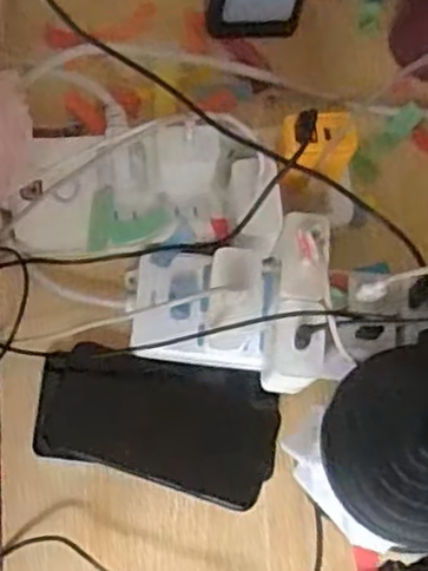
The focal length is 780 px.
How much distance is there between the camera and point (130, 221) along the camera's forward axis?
1.756 feet

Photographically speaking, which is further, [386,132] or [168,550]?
[386,132]

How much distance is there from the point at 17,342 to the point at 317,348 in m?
0.197

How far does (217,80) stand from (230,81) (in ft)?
0.033

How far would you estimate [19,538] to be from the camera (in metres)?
0.496

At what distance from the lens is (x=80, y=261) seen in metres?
0.539

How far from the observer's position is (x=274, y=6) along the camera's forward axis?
57.2cm

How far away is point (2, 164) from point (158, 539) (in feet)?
0.885

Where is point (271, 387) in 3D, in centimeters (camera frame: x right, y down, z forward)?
(3.7, 6.7, 50.9)

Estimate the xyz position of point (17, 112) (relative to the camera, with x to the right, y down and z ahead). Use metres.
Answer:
(-0.126, -0.109, 0.502)

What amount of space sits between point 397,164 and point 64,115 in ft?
0.813

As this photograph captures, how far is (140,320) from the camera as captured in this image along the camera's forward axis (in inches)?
20.92

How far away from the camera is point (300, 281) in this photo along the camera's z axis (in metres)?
0.484

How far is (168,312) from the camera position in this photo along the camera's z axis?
1.728ft

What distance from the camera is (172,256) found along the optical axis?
0.529m

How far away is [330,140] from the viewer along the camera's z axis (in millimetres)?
509

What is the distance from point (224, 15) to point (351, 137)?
148 millimetres

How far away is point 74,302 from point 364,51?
351 millimetres

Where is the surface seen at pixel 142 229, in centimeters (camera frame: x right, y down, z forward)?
(-4.9, -3.7, 53.3)
